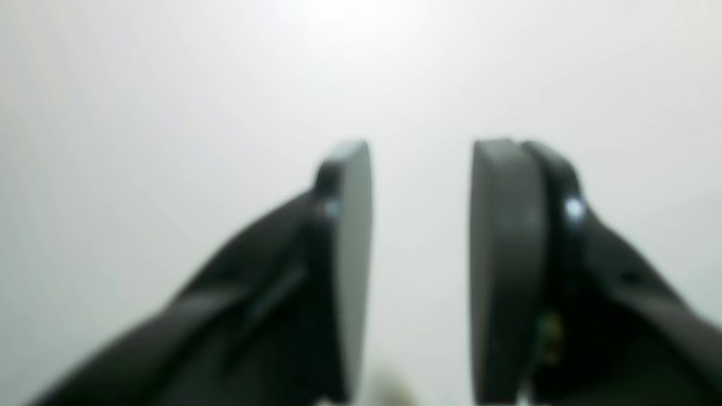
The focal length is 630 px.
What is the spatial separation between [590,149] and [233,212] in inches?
4.29

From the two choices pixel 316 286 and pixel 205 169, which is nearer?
pixel 316 286

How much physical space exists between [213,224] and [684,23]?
0.163 meters

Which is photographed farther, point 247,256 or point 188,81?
point 188,81

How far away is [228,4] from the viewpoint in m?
0.188

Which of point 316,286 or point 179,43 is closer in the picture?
point 316,286

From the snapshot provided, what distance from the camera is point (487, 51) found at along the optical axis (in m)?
0.192

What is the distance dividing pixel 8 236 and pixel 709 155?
0.679ft

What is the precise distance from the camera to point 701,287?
0.187 m

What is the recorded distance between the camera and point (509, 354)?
0.311 ft

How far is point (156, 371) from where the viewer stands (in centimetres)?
6.8

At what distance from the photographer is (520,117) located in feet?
0.624

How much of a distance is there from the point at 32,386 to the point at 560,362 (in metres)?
0.138

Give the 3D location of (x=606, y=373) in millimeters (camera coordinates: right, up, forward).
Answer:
(33, -23, 80)

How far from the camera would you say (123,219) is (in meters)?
0.177

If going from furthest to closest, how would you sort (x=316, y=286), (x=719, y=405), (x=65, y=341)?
(x=65, y=341)
(x=316, y=286)
(x=719, y=405)

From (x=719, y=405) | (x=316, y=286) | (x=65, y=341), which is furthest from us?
(x=65, y=341)

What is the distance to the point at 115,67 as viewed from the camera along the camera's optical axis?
0.183 metres

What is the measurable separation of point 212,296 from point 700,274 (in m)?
0.164

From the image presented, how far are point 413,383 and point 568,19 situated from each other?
12.3cm

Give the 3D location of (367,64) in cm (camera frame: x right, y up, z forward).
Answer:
(0.3, 4.1, 18.9)

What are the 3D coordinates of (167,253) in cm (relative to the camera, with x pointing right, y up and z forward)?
(-5.2, -1.4, 17.6)

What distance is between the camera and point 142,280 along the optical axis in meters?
0.175
